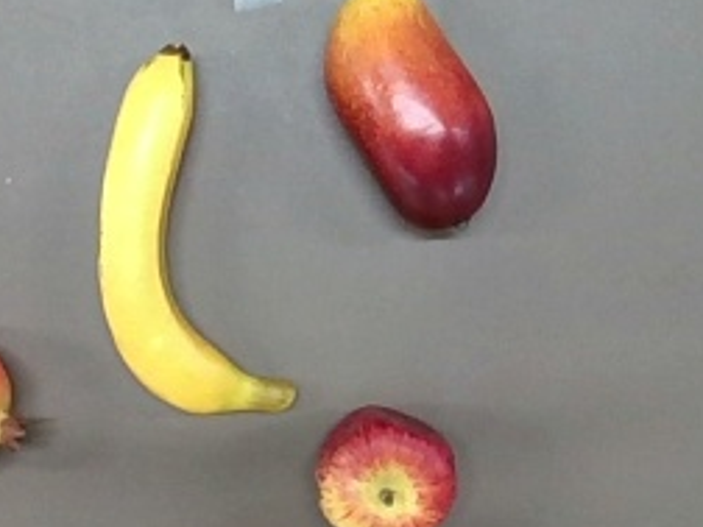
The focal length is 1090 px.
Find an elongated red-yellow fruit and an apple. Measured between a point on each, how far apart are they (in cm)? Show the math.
Elongated red-yellow fruit: at (411, 104), depth ~ 49.0 cm
Apple: at (389, 472), depth ~ 51.5 cm
Offset across the image ~ 17.0 cm
Depth offset = 51.5 - 49.0 = 2.5 cm
Total distance = sqrt(offset across the image**2 + depth offset**2) = sqrt(17.0**2 + 2.5**2) = 17.2 cm
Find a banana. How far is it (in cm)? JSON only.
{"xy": [165, 352], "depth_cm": 53.7}
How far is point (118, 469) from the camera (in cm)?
58.3
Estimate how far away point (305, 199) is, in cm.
55.4
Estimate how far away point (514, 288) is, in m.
0.557
